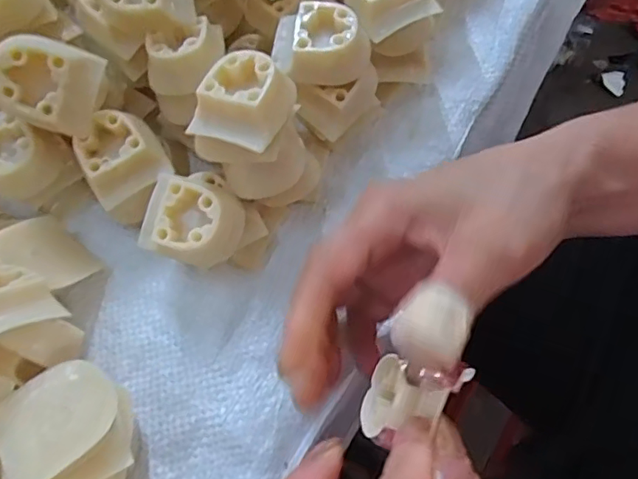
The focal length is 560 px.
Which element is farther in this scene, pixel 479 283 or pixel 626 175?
pixel 626 175

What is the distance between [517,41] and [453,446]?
0.254 meters

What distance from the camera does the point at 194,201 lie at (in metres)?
0.263

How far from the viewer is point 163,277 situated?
28.8 centimetres

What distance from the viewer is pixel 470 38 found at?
33.3cm

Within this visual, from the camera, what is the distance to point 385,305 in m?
0.257

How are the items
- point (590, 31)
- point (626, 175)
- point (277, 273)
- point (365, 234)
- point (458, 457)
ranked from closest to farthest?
1. point (458, 457)
2. point (365, 234)
3. point (626, 175)
4. point (277, 273)
5. point (590, 31)

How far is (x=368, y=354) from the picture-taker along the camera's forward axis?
254mm

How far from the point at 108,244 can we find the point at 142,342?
0.058 m

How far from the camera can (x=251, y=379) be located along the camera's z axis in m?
0.264

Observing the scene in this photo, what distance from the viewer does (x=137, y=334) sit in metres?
0.280

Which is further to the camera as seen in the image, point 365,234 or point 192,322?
point 192,322

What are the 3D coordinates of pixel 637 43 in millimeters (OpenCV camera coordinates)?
(674, -415, 1172)

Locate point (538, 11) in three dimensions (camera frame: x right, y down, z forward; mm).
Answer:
(136, -142, 346)

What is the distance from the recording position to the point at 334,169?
304 millimetres

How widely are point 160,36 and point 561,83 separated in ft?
3.501

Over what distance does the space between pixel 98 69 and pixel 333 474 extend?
8.20 inches

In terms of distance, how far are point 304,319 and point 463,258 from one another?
0.194ft

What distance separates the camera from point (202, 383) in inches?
10.45

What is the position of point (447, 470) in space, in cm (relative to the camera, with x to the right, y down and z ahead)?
(4.0, 7.1, 17.1)

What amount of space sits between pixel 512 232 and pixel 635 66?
1.183 m

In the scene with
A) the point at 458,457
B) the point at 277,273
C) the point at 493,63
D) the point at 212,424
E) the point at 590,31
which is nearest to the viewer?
the point at 458,457
